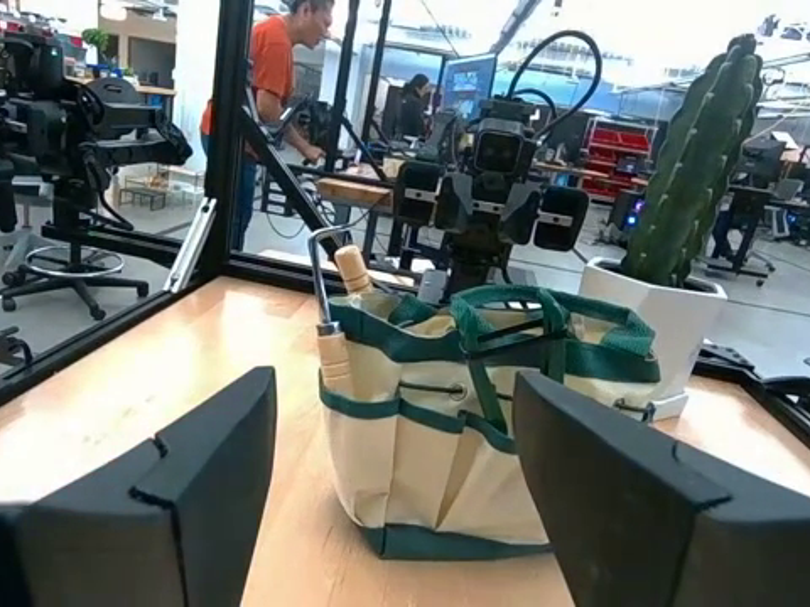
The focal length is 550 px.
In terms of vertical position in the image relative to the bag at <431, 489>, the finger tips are further up.
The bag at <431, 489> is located 23.0 cm from the end effector's fingertips.
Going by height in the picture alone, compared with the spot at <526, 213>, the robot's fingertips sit lower.
